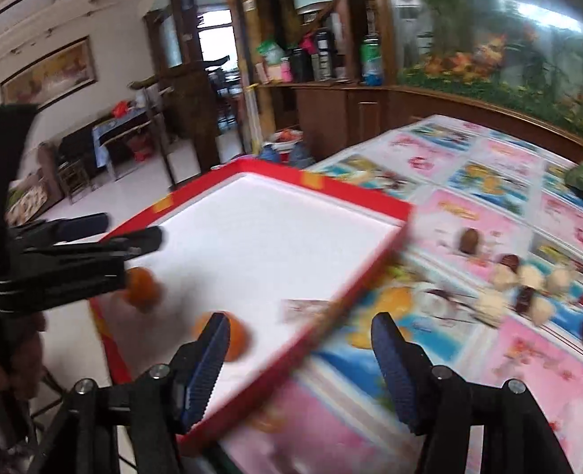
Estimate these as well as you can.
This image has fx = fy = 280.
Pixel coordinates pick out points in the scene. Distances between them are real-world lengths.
1. How far is point (508, 153) from point (500, 209)? No need to be exact.
My estimate is 250 mm.
2. Depth to point (500, 209), please. No need to be exact.
274 mm, roughly.
3. What's the camera depth reading for point (137, 269)? No need to be exact.
Its depth is about 206 mm.
4. What's the distance to point (479, 304) from the camera position? No need to be exact.
Around 160 mm.
5. How far does point (214, 458) lie from the point of view of this shot? No need to be exact.
The camera is 118 mm from point (214, 458).
6. How much further from the lens than point (368, 99) is point (146, 191)? No need to be exact.
Point (146, 191) is 1097 mm farther back.
7. I'd like the distance from the camera to point (508, 153). No need to be exact.
Roughly 403 mm.
